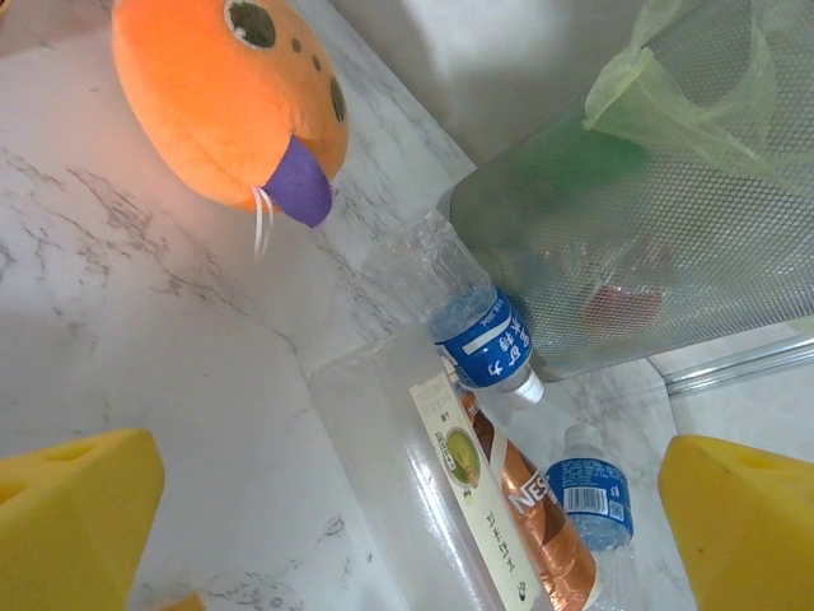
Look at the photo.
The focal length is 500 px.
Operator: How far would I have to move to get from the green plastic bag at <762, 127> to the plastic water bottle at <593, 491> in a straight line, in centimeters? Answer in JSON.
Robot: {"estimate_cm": 26}
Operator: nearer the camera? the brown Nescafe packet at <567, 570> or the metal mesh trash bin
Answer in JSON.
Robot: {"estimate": "brown Nescafe packet"}
